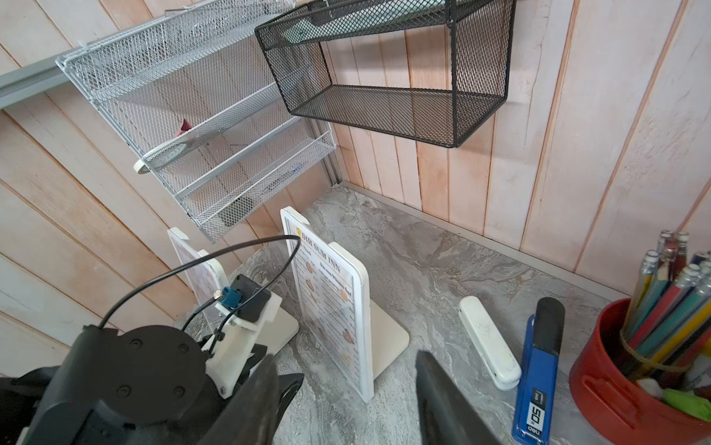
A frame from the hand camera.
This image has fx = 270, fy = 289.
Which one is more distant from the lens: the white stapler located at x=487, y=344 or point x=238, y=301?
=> The white stapler located at x=487, y=344, I'd say.
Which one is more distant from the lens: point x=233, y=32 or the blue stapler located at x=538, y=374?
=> Point x=233, y=32, I'd say.
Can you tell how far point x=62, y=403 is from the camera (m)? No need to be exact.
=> 0.14 m.
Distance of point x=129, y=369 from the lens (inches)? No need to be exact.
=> 6 in, roughly.
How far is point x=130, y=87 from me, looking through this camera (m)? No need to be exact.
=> That's 0.35 m.
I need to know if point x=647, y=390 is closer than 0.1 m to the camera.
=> nope
